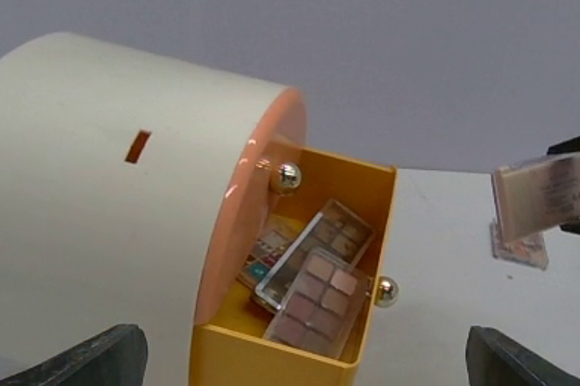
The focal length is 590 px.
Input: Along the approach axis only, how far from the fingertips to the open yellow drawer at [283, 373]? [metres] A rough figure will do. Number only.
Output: 0.09
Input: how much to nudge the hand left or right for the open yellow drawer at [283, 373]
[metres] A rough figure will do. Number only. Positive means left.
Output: 0.02
